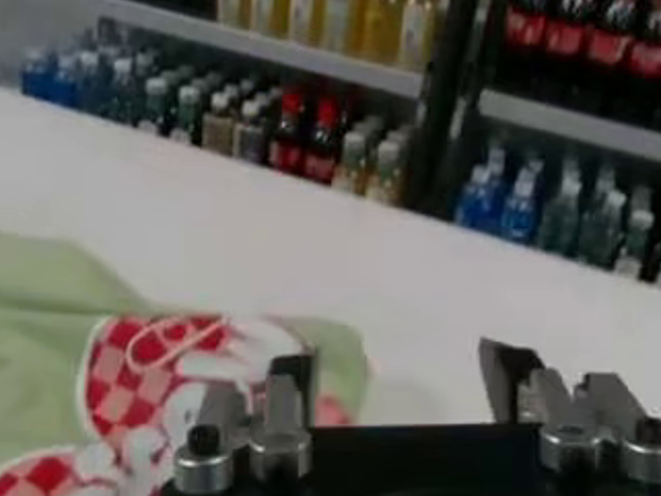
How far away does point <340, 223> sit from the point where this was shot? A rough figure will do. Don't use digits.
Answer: fifty-one centimetres
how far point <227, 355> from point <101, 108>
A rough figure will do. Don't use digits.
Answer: one hundred thirty centimetres
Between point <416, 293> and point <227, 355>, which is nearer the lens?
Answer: point <227, 355>
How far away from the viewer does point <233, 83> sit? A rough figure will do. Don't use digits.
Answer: one hundred fifty centimetres
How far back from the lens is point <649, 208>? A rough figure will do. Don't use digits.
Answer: one hundred twenty-one centimetres
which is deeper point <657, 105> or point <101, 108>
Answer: point <101, 108>
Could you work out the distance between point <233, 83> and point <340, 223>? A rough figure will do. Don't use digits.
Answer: one hundred seven centimetres
